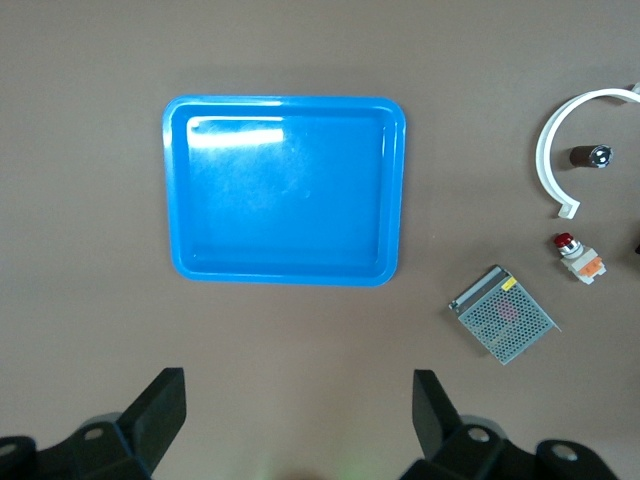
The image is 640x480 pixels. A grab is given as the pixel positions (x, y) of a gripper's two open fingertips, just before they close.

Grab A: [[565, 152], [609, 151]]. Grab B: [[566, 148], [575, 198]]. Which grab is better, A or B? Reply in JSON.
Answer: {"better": "A", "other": "slips"}

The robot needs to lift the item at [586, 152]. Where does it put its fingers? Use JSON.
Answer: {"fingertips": [[583, 174], [589, 137]]}

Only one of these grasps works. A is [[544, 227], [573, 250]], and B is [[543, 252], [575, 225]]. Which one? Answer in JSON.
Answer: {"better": "B", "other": "finger_hits_object"}

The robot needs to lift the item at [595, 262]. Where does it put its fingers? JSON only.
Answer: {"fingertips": [[557, 268], [590, 242]]}

